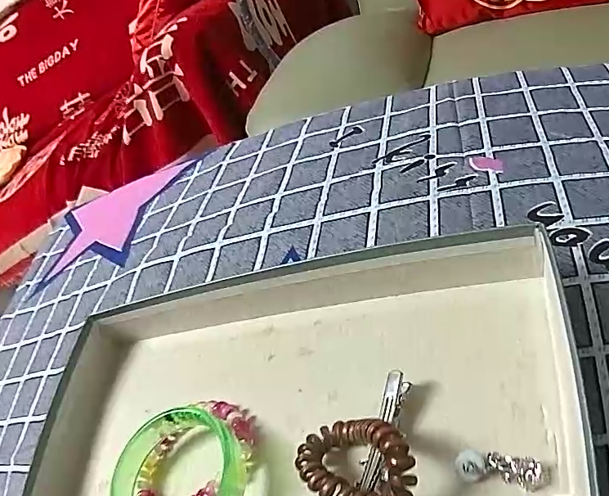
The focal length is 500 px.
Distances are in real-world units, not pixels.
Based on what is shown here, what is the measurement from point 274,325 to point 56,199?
1020mm

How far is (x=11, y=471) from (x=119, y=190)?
0.338 meters

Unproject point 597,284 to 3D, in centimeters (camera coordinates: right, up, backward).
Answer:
(14.3, -1.2, -21.8)

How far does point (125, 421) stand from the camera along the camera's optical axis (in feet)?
0.931

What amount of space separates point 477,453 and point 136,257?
33.4cm

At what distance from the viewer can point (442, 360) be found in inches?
8.72

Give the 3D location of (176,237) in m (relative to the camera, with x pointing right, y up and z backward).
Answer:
(-0.105, 0.012, -0.411)

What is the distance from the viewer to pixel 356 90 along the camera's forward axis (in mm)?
651

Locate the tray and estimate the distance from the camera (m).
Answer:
(317, 342), 0.261 m

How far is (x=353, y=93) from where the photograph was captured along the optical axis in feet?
2.120

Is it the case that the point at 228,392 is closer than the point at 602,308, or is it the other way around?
the point at 602,308

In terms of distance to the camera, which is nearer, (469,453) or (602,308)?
(469,453)

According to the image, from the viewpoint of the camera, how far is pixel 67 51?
147.5cm

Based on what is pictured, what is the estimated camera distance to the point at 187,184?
1.588ft

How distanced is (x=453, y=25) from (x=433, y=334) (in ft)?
2.541

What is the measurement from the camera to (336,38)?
0.786 m

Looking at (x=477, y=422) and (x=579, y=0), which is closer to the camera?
(x=477, y=422)

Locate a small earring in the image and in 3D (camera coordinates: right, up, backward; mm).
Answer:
(503,465), at (77, -83, -172)

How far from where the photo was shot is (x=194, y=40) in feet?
2.697
